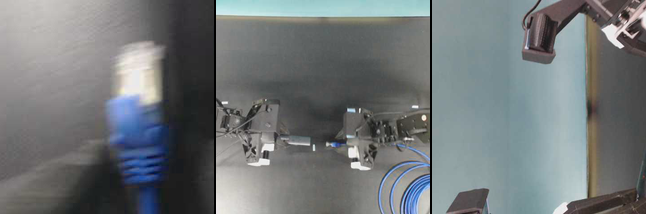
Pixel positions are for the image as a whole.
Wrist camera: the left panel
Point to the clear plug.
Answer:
(139,78)

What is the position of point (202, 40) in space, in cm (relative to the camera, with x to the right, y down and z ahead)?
(2.6, -1.8, 16.4)

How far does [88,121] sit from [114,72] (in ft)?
0.050

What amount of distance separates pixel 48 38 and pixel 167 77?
3.6 cm

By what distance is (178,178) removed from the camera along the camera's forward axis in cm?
17.0

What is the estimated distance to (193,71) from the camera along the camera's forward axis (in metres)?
0.162

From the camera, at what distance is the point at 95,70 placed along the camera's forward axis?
0.547ft

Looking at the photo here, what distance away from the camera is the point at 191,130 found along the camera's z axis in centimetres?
15.9

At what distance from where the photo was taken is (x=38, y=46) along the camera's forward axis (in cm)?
17.1

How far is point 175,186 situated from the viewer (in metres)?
0.170

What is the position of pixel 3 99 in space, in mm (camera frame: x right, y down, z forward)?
(-29, -2, 169)

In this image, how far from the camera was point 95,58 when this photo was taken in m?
0.168

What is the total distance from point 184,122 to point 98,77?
0.027 m

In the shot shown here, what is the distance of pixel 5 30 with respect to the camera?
0.570ft

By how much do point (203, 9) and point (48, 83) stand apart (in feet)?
0.156
